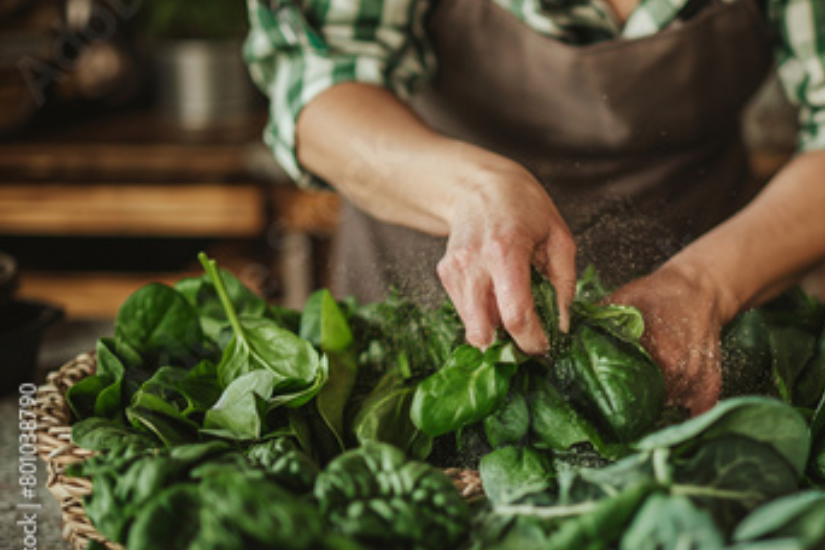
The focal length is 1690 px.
larger camera distance the spot at pixel (x=293, y=401) or the spot at pixel (x=401, y=507):
the spot at pixel (x=293, y=401)
larger camera distance the spot at pixel (x=425, y=42) or the spinach leaf @ (x=741, y=423):
the spot at pixel (x=425, y=42)
larger camera distance the spot at pixel (x=729, y=63) or the wicker basket:
the spot at pixel (x=729, y=63)
true distance the spot at pixel (x=401, y=507) to the wicker basket @ (x=73, y=454):
29 centimeters
